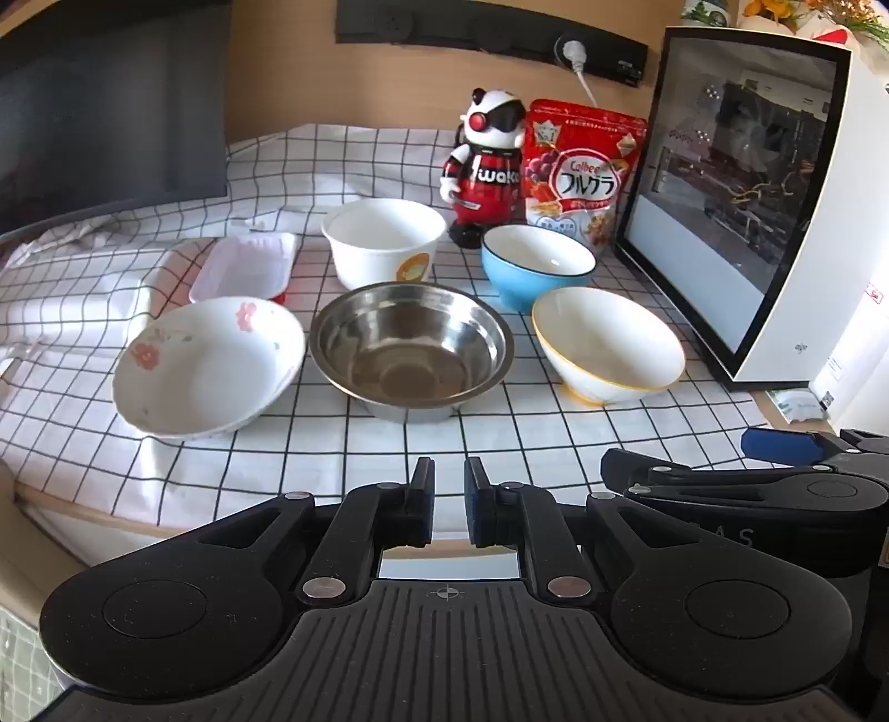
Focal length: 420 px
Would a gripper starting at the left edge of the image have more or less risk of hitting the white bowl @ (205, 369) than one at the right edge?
more
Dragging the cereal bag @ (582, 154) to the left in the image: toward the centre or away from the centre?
toward the centre
